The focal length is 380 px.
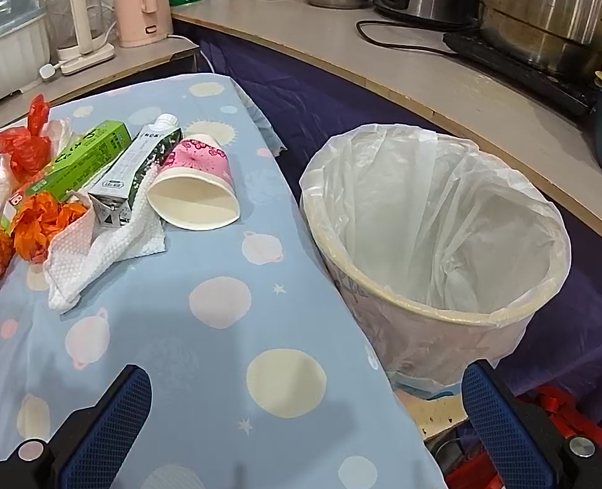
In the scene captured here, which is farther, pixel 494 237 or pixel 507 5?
pixel 507 5

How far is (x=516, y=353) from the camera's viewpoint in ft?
1.936

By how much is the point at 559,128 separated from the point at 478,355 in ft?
1.216

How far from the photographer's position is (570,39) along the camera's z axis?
40.8 centimetres

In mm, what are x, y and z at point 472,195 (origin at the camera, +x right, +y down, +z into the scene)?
(195, -57, 406)

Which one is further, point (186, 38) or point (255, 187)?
point (186, 38)

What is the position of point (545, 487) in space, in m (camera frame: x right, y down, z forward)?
(0.049, 0.048, 0.054)

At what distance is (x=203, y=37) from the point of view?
0.871 m

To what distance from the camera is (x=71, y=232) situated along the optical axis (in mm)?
279

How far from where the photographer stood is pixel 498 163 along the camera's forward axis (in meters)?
0.370

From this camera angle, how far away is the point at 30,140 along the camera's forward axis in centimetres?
32.5

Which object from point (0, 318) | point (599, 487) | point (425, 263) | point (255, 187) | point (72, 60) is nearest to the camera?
point (599, 487)

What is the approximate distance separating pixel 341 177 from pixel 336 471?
27.1 cm

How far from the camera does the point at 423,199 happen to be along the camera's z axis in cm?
44.7

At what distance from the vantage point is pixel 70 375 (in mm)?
232

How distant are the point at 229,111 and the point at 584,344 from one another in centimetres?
63.4

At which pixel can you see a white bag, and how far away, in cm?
(436, 229), 46.4 cm

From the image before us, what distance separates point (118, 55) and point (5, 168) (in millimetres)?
585

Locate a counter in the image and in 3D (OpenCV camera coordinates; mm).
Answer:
[430,94], at (170, -200, 460)
